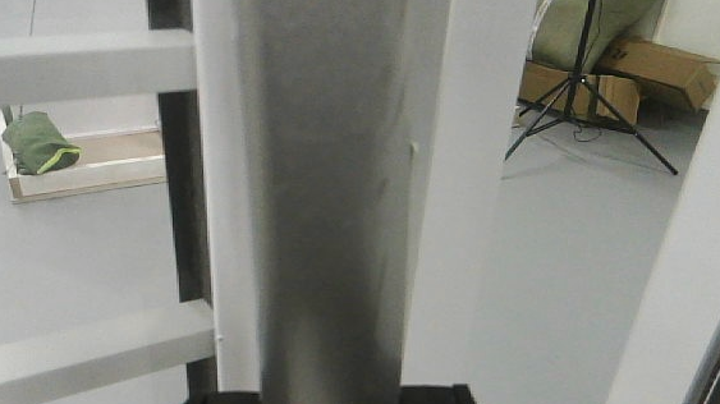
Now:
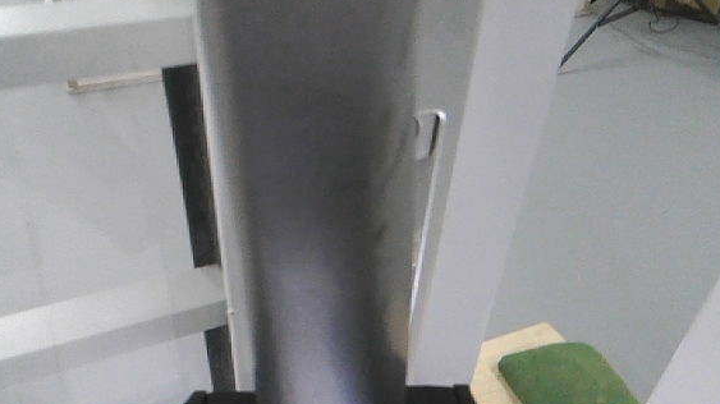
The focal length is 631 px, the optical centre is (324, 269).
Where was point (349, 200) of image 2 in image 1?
moved
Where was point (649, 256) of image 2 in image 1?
[587, 350]
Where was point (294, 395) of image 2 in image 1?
moved
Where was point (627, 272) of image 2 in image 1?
[567, 367]
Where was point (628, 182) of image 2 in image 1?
[563, 279]
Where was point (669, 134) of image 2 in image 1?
[598, 234]
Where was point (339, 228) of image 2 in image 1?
moved
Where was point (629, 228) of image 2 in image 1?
[567, 323]
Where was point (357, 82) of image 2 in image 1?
moved
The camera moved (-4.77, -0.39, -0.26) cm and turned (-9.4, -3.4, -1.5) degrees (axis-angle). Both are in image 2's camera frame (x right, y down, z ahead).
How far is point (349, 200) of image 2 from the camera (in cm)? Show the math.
Same point in image 1: it moved, so can't triangulate
Depth by eye ≈ 7.4 cm
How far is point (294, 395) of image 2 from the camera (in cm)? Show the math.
Same point in image 1: it moved, so can't triangulate
Depth by eye ≈ 8.9 cm
